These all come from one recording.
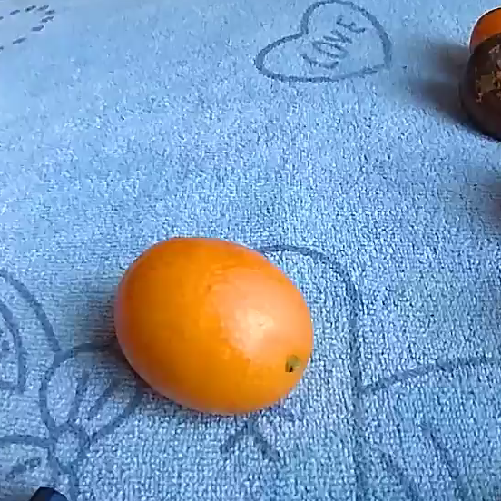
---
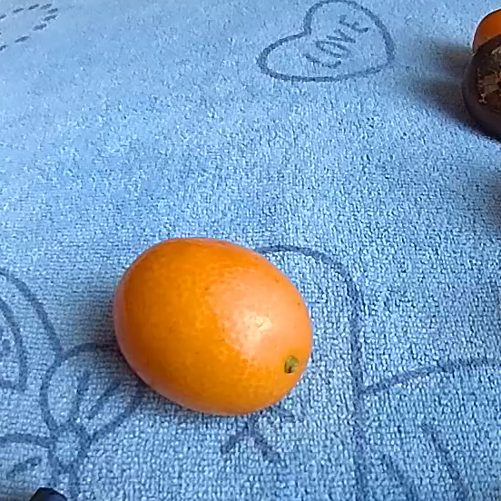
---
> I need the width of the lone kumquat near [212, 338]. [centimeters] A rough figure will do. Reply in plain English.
The breadth of the lone kumquat near [212, 338] is about 4 centimeters.
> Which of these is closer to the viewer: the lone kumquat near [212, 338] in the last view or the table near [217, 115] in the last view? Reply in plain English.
Between the lone kumquat near [212, 338] in the last view and the table near [217, 115] in the last view, the lens is nearest to the lone kumquat.
